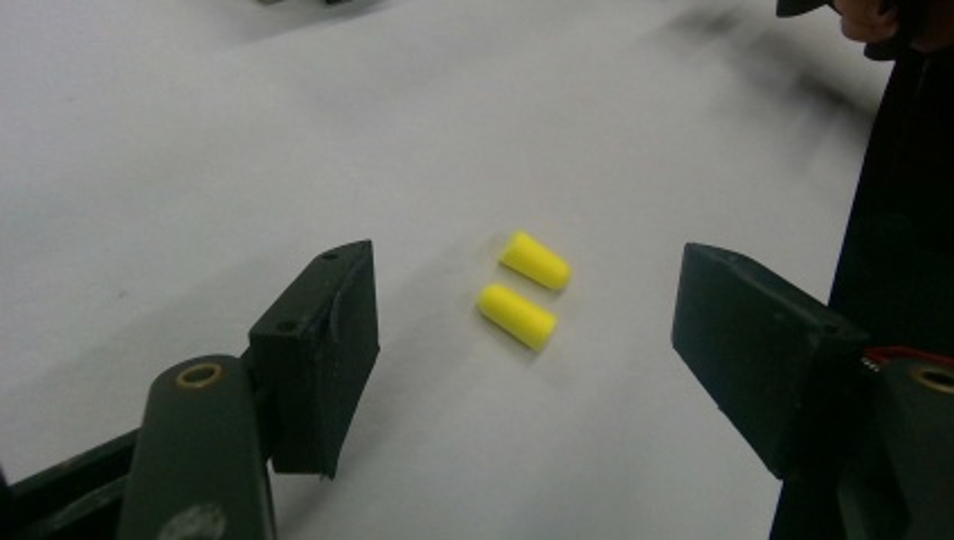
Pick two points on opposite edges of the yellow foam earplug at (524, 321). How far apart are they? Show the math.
Real span ≈ 2.4 cm
Edge pixels: (482, 297), (551, 336)
Apparent span = √((551 - 482)² + (336 - 297)²) = 79 px
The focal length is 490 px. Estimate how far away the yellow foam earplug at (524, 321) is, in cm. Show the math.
Distance from the camera = focal length × real span / apparent span = 490 × 2.4 / 79 = 14.9 cm
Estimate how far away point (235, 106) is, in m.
0.163
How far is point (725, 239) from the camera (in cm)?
22.7
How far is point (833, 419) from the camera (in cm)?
7.0
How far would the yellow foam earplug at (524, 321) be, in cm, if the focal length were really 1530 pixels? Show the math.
Distance from the camera = focal length × real span / apparent span = 1530 × 2.4 / 79 = 46.5 cm
